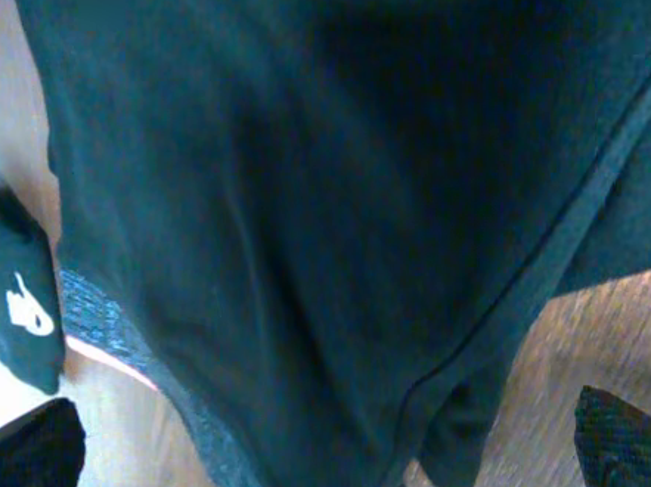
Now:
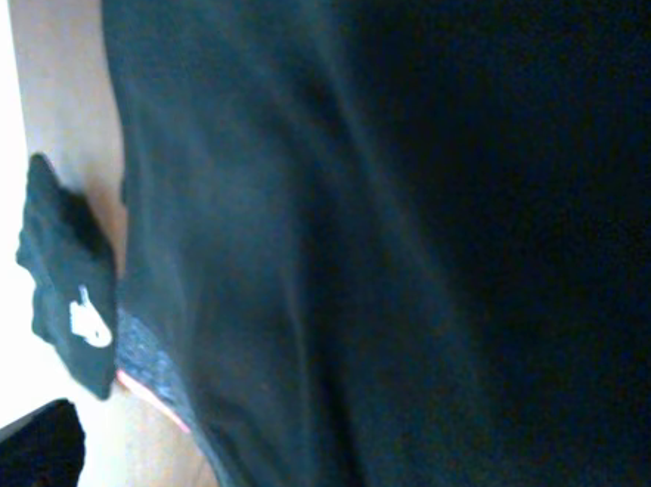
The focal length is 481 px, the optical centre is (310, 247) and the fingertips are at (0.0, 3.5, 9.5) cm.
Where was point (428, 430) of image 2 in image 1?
[371, 270]
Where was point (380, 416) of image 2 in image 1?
[324, 279]
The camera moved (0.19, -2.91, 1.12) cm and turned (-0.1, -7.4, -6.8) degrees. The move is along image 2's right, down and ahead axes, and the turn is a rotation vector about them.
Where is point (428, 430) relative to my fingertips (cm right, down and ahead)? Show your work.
Same point in image 1: (371, 270)
Lens distortion: small
Without the rotation = (371, 270) rotated by (0.1, 7.4, 6.8) degrees = (432, 281)
Disparity in y = 281 - 430 = -149 px
Pixels from centre = 281 - 247 = 34 px
Depth = (focal length * move down - pixels from centre * move ahead) / disparity = (481 * (-2.91) - 34 * 1.12) / (-149) = (-1399.71 - 38.08) / (-149) = -1437.79 / (-149) = 9.6 cm
Right of the camera = (x - centre x) * depth / focal length = (428 - 310) * 9.6 / 481 = 2.4 cm
Down from the camera = (y - centre y) * depth / focal length = (430 - 247) * 9.6 / 481 = 3.7 cm
From the fingertips = (right, down, depth) - fingertips = (2.4, 3.7, 9.6) - (0.0, 3.5, 9.5) = (2.4, 0.2, 0.1) cm
Between the fingers? maybe
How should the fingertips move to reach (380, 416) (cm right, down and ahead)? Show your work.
Same point in image 1: (324, 279)
Lens distortion: small
Without the rotation = (324, 279) rotated by (0.1, 7.4, 6.8) degrees = (383, 284)
Disparity in y = 284 - 416 = -132 px
Pixels from centre = 284 - 247 = 37 px
Depth = (focal length * move down - pixels from centre * move ahead) / disparity = (481 * (-2.91) - 37 * 1.12) / (-132) = (-1399.71 - 41.44) / (-132) = -1441.15 / (-132) = 10.9 cm
Right of the camera = (x - centre x) * depth / focal length = (380 - 310) * 10.9 / 481 = 1.6 cm
Down from the camera = (y - centre y) * depth / focal length = (416 - 247) * 10.9 / 481 = 3.8 cm
From the fingertips = (right, down, depth) - fingertips = (1.6, 3.8, 10.9) - (0.0, 3.5, 9.5) = (1.6, 0.3, 1.4) cm
Between the fingers? maybe
